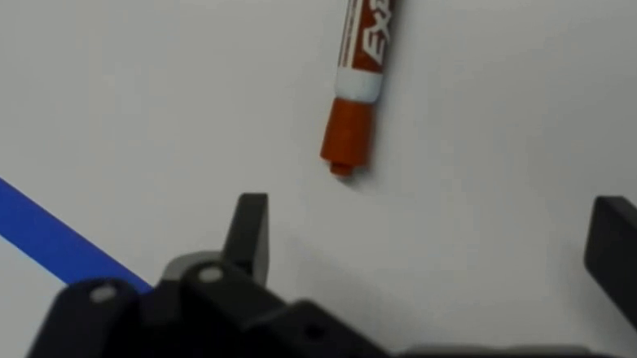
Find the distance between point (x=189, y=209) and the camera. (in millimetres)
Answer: Roughly 250 mm.
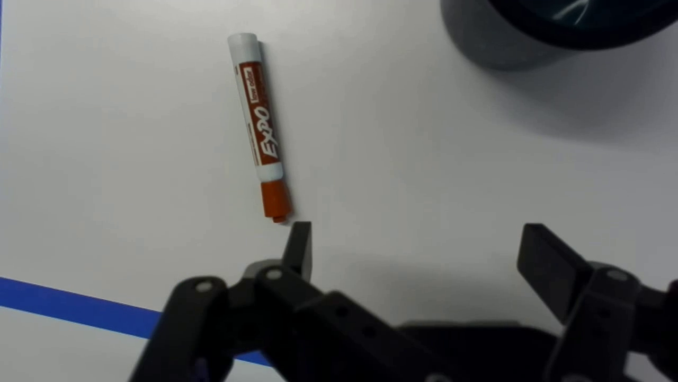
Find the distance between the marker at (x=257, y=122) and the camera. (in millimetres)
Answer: Roughly 243 mm.
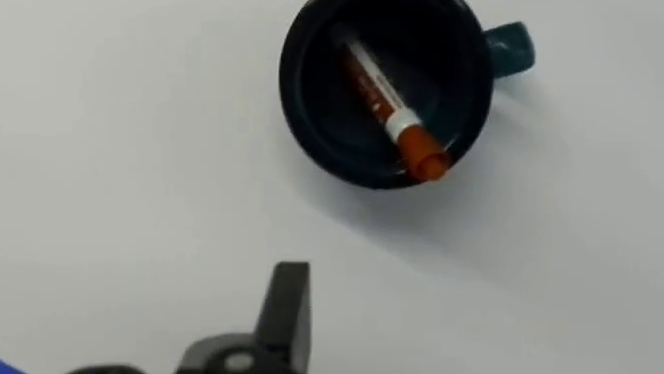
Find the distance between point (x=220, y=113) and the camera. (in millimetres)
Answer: Roughly 439 mm.
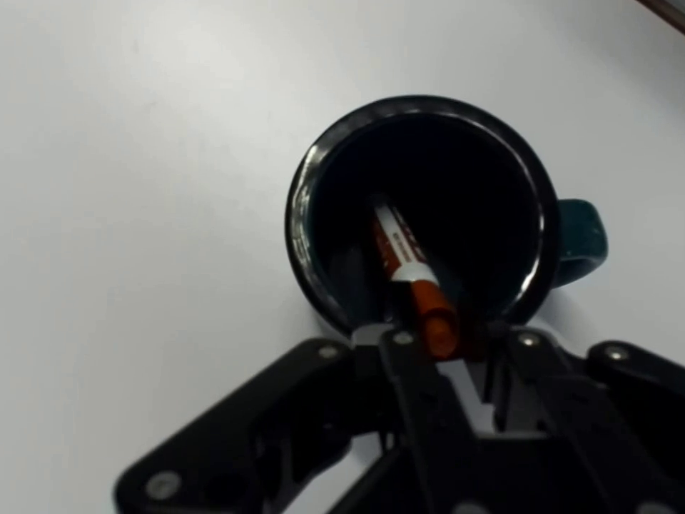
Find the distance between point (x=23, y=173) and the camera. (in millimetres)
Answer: Roughly 296 mm.
